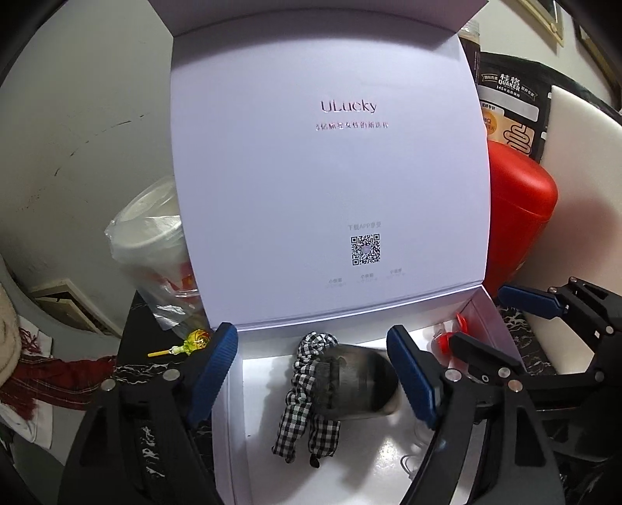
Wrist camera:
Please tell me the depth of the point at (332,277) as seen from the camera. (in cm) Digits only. 15.2
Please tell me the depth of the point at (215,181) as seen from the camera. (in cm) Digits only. 12.8
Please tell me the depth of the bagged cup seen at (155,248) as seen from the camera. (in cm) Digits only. 13.3
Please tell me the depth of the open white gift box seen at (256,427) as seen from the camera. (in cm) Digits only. 15.6
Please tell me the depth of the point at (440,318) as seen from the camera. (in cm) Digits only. 19.6
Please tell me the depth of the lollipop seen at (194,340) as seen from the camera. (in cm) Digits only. 19.1
